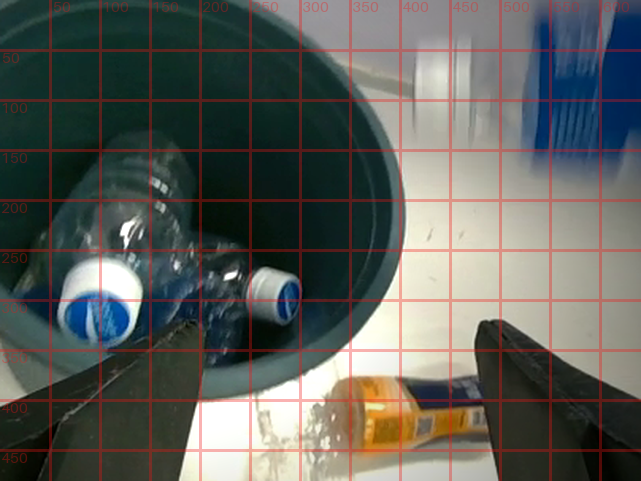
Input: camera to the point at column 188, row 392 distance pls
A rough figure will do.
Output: 0.14 m
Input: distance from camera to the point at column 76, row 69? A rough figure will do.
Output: 0.35 m
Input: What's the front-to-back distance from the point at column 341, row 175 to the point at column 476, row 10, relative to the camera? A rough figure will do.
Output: 0.31 m
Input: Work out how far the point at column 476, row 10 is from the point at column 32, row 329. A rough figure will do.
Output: 0.60 m
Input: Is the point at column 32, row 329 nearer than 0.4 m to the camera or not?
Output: yes
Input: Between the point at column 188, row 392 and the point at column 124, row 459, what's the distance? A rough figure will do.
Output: 0.04 m
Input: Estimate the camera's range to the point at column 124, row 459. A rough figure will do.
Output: 0.11 m
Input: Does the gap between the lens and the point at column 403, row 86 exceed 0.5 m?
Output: yes
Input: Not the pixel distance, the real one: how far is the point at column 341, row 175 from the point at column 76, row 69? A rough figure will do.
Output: 0.16 m
